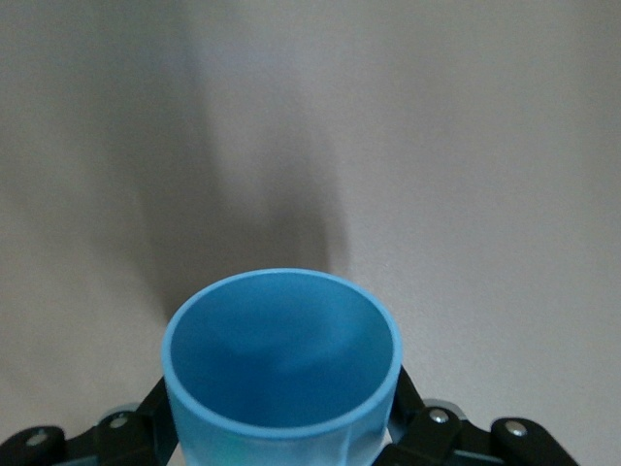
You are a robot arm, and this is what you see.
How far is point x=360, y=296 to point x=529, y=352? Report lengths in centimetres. 14.8
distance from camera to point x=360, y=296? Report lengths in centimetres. 14.7
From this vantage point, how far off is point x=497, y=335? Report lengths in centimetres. 22.4
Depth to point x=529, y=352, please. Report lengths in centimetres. 22.8
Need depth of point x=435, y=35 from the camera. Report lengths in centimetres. 19.8
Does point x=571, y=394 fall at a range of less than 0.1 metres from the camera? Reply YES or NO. NO
